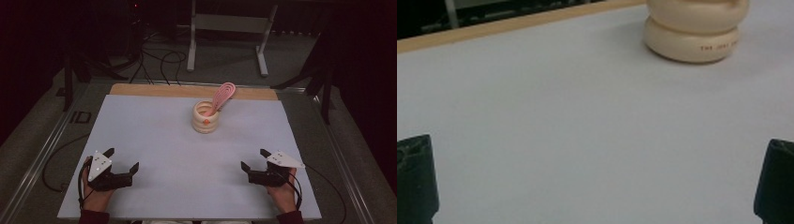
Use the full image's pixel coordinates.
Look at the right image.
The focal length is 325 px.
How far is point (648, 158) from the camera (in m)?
0.237
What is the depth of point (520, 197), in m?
0.211
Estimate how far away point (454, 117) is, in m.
0.280
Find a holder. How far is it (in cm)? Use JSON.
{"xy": [696, 14], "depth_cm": 31.1}
